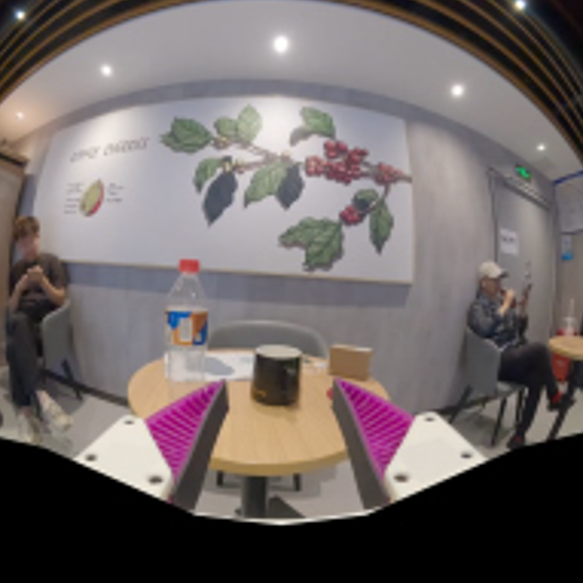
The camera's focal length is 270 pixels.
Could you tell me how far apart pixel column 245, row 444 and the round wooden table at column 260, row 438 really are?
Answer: 2.8 cm
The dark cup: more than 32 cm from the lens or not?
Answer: Yes
